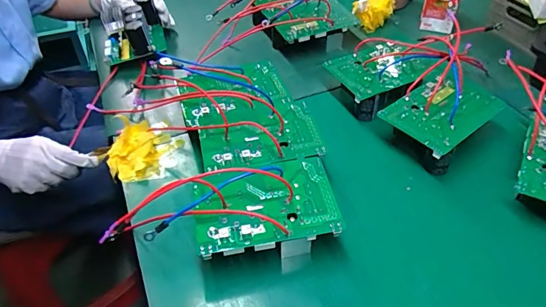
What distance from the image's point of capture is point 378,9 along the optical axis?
0.846 metres

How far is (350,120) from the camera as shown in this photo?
661 mm

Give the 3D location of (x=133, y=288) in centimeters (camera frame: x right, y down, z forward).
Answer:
(-36.1, 34.7, 109.1)

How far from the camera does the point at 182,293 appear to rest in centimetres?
45.8

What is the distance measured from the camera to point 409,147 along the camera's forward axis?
594 mm

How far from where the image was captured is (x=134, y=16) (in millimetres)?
775

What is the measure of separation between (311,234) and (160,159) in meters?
0.279

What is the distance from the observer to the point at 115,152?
1.940ft

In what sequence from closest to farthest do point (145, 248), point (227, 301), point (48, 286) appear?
1. point (227, 301)
2. point (145, 248)
3. point (48, 286)

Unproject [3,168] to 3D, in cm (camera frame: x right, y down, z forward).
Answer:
(-38.4, 2.1, 59.2)

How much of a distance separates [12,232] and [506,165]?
0.830 m

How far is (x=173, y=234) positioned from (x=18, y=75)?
1.559 feet

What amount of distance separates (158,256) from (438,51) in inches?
20.16

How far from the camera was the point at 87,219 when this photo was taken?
779mm

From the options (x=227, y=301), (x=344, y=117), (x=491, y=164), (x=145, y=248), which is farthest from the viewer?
(x=344, y=117)

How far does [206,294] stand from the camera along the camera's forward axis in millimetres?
455

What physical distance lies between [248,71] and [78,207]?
15.64 inches

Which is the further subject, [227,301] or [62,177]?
[62,177]

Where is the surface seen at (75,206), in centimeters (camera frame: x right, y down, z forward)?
(-35.3, 9.4, 74.6)

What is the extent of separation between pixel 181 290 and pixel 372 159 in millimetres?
309

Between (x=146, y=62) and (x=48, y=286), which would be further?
(x=48, y=286)

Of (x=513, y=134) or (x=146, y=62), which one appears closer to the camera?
(x=513, y=134)

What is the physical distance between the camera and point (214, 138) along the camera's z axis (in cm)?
55.4
